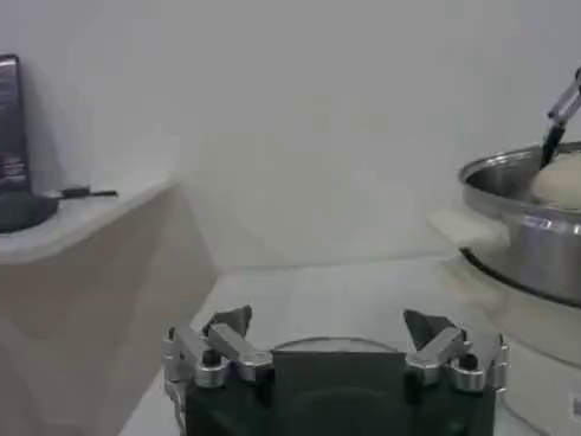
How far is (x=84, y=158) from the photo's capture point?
0.772m

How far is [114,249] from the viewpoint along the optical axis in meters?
0.823

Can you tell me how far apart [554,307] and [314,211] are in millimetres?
481

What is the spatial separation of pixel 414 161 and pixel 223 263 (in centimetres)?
42.1

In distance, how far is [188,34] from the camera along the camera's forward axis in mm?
676

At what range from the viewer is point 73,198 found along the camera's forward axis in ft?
2.100

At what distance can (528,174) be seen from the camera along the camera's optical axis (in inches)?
17.73

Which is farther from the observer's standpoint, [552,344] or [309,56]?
[309,56]

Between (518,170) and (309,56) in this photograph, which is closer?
(518,170)

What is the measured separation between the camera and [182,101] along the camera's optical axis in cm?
71.1

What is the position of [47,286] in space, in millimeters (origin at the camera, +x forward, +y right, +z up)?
(874, -528, -149)

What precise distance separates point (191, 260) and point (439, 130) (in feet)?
1.759

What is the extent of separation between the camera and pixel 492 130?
2.111 feet

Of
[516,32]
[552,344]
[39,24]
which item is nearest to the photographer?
[552,344]

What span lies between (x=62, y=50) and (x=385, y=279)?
703mm

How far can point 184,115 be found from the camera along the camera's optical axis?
71.9cm

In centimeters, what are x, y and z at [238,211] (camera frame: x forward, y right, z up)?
(75.9, -9.9, 1.3)

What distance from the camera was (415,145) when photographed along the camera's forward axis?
2.204 ft

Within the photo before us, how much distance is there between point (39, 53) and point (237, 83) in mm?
368

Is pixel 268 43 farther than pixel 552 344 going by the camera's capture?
Yes

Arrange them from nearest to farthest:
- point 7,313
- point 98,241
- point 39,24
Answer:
point 39,24
point 98,241
point 7,313

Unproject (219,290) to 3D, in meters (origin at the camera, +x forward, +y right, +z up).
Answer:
(0.739, -0.132, -0.136)

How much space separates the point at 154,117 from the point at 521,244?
0.643 m
